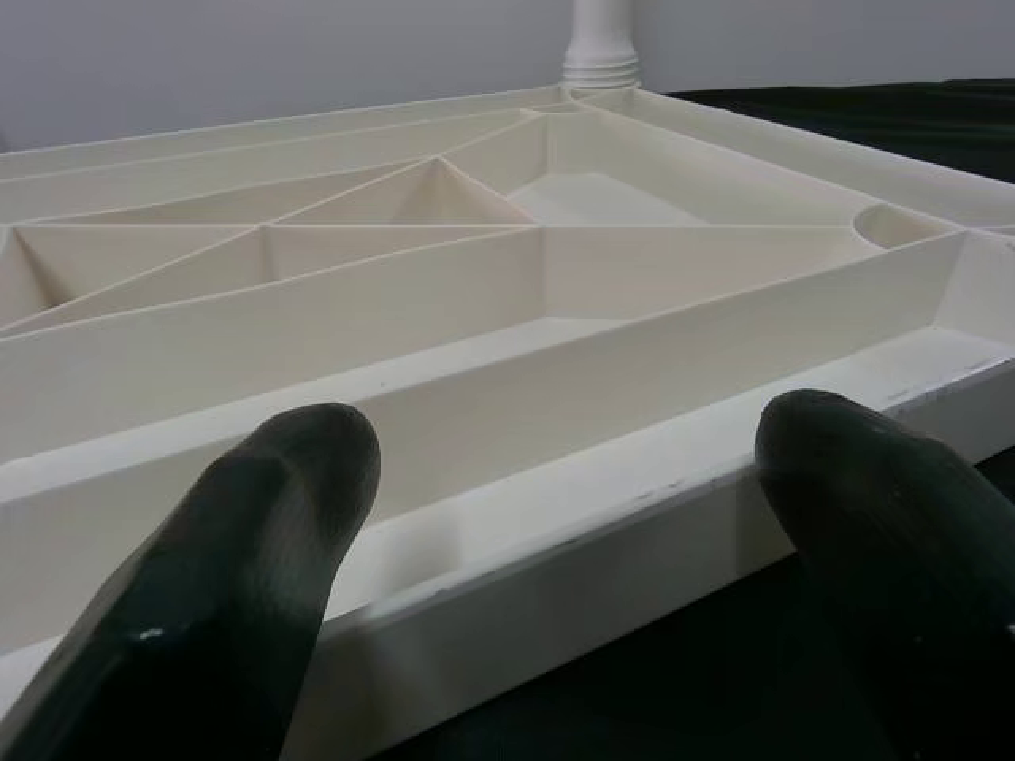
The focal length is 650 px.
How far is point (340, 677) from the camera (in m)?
0.088
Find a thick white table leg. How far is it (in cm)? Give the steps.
Location: (600, 59)
Endpoints: (571, 43), (631, 43)
Size in the image = 631 - 571 = 60 px
True size ≈ 4.2 cm
Depth = focal length × true size / size in the image = 650 × 4.2 / 60 = 45.5 cm
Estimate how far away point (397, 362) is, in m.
0.182
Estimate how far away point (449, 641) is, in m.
0.095
